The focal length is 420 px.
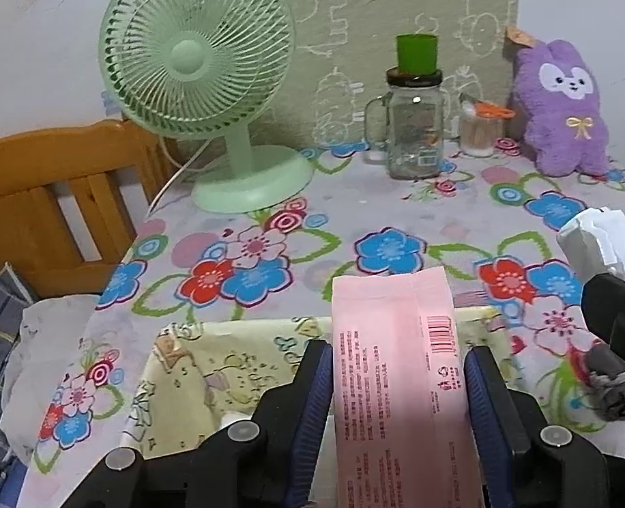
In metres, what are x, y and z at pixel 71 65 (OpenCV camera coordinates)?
(-0.431, -0.311, 0.585)

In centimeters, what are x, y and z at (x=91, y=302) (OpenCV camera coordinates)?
(-32.7, 6.9, 55.1)

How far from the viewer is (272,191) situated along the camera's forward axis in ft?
1.754

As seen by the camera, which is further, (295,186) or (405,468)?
(295,186)

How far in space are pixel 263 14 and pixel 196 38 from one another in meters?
0.070

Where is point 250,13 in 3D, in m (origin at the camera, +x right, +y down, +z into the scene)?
(-0.070, -0.231, 0.360)

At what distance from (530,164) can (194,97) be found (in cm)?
46.2

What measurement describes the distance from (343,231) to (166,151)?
339 millimetres

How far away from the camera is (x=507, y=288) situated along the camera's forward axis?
0.356 meters

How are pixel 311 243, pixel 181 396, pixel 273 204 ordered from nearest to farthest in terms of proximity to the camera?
pixel 181 396 < pixel 311 243 < pixel 273 204

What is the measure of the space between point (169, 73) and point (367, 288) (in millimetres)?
351

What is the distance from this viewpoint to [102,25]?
14.15 inches

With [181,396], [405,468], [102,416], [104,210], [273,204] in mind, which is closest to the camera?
[405,468]

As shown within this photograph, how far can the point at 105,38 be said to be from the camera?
1.209 feet

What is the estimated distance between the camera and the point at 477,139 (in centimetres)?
56.5

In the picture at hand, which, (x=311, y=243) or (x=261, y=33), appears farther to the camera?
(x=311, y=243)

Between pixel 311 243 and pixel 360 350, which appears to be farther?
pixel 311 243

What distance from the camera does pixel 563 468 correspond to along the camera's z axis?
0.058 metres

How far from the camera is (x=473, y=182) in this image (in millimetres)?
516

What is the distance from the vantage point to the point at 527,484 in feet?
0.205

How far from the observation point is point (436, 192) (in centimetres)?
50.6

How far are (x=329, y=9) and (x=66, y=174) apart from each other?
21.19 inches

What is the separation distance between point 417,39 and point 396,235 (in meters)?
0.238
